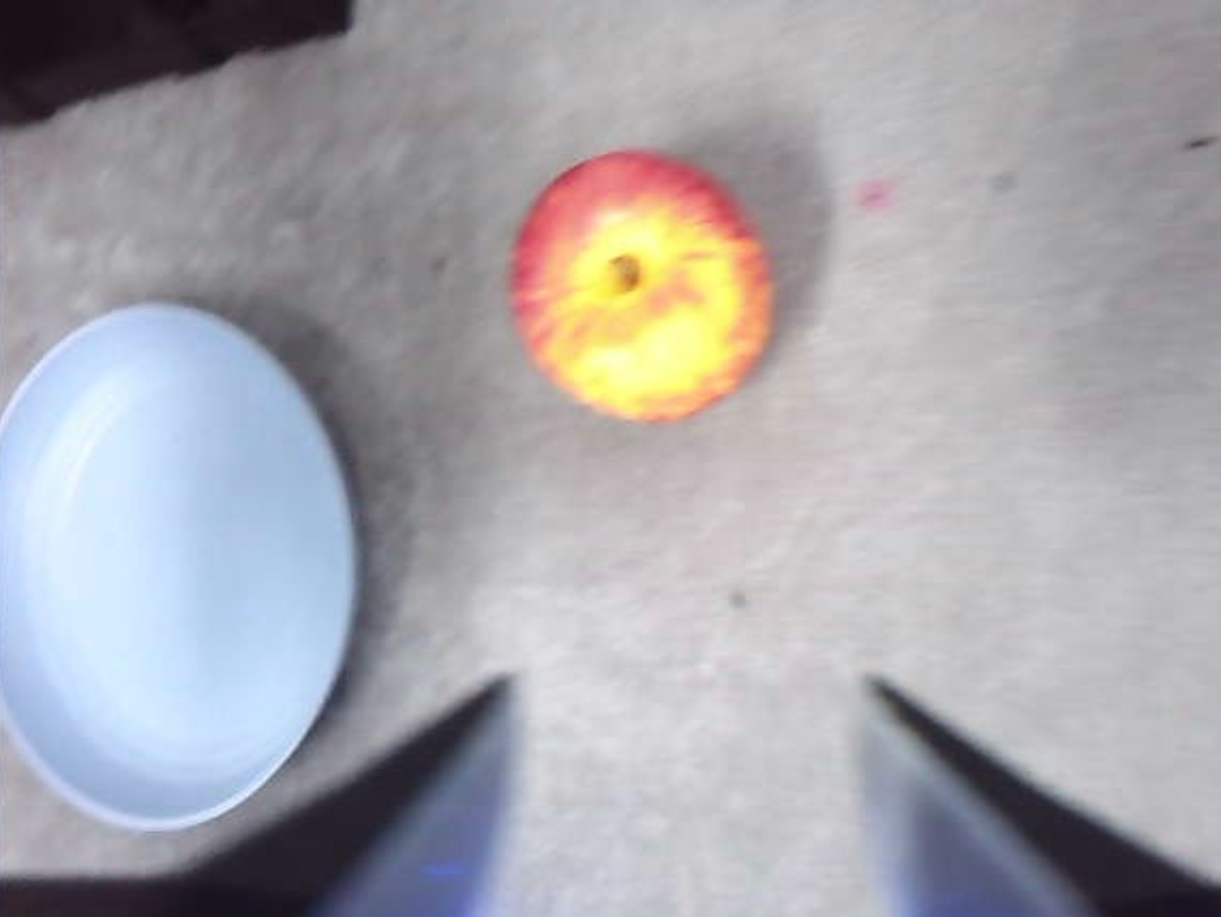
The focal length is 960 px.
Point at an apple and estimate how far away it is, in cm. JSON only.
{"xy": [641, 283], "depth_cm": 26.0}
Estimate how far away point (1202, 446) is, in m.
0.265
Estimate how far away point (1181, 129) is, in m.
0.268
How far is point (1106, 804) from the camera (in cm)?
27.3
